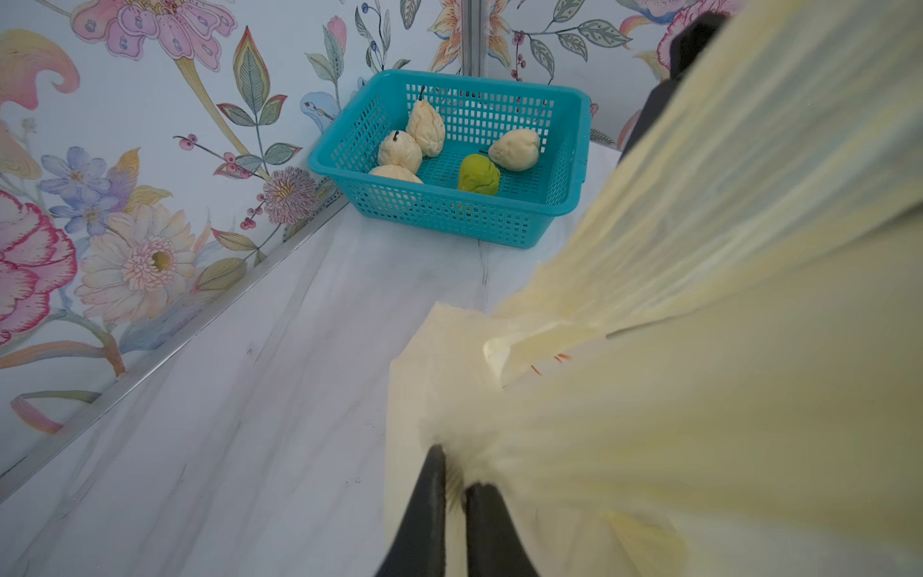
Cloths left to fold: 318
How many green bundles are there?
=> Just one
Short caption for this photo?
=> Gripper holding pale yellow cloth
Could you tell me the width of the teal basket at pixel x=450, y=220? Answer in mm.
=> 349 millimeters wide.
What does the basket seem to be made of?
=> It seems to be made of plastic.
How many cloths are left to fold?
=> There are 318 cloths left to fold.
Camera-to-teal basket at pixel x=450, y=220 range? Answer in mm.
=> I'd say 429 millimeters.
